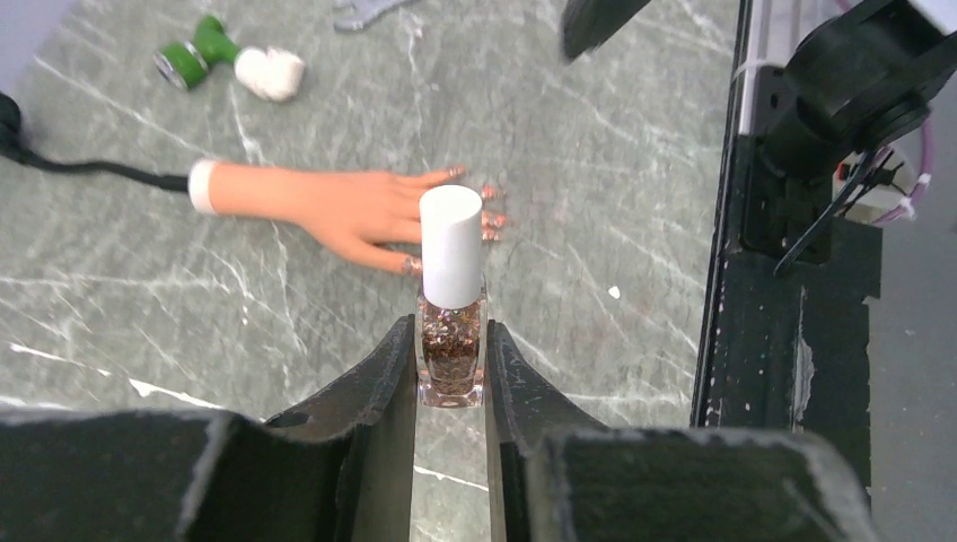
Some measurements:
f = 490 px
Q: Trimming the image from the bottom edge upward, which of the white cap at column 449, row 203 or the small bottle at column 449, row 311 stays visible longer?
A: the white cap
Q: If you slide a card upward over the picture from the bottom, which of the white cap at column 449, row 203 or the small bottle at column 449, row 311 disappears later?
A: the white cap
